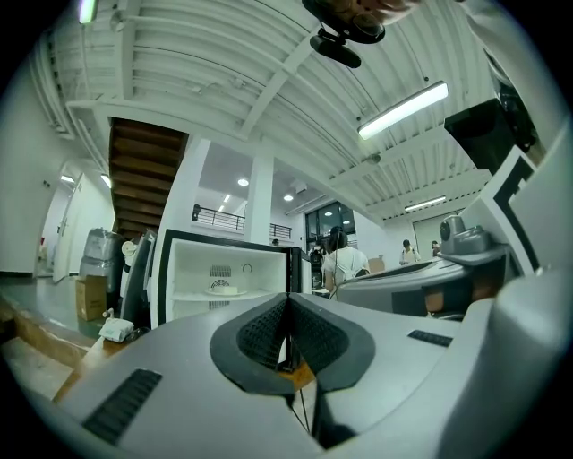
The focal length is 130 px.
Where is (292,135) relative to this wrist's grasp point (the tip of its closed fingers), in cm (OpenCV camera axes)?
(5.3, -176.0, 210.6)

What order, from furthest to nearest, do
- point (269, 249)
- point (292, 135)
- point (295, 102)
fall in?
point (292, 135) → point (295, 102) → point (269, 249)

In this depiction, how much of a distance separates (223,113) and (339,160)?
2491 millimetres

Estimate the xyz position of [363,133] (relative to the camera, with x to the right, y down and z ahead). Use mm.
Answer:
(1140, -1445, 1652)

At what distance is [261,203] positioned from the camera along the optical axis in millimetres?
1915

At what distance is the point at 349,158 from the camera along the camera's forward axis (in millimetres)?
2692

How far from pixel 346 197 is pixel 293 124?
2.63 m

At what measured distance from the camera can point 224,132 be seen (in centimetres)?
168.5

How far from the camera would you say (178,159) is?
1.86m

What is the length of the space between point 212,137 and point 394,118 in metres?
2.76

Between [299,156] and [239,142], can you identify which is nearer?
[239,142]

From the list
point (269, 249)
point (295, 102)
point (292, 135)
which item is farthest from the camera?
point (292, 135)

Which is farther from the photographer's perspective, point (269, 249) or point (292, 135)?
point (292, 135)

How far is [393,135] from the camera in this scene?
6.358 ft

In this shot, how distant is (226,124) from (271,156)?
0.93m

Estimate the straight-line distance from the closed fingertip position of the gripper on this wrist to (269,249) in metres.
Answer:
0.51

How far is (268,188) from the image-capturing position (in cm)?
204.4

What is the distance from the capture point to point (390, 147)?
2229 mm

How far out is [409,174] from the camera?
288.6 cm

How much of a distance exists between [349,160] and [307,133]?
122.2cm

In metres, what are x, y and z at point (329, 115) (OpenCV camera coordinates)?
(0.665, -1.838, 1.774)

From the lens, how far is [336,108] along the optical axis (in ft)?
5.31

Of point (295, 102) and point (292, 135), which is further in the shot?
point (292, 135)

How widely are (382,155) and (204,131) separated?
345.0cm

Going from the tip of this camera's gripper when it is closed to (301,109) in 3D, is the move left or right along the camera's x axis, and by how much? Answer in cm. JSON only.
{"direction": "right", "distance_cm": 18.4}

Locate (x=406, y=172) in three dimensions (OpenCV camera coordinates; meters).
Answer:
(3.200, -1.516, 2.859)
